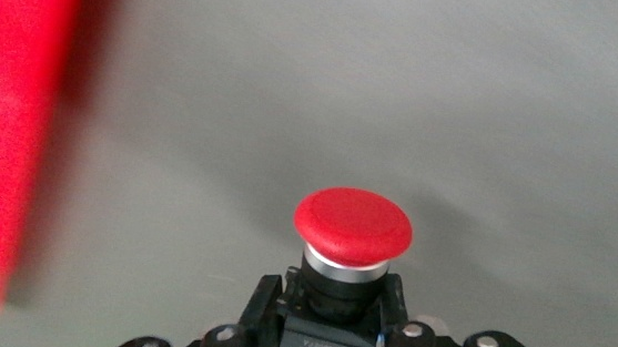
### What's the red-capped button's width? [millimetres]
Around 37mm

### In this picture, how far from the camera is the red-capped button? [millimetres]
Around 134mm

